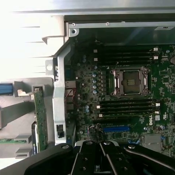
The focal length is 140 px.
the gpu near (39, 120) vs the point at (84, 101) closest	The gpu near (39, 120).
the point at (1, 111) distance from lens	23.7 centimetres.
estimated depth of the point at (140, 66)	36.0 centimetres.
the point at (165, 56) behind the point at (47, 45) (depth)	14.7 centimetres.
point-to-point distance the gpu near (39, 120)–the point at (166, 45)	35.8 centimetres.
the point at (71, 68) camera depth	35.8 centimetres.
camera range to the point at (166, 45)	36.2 centimetres.
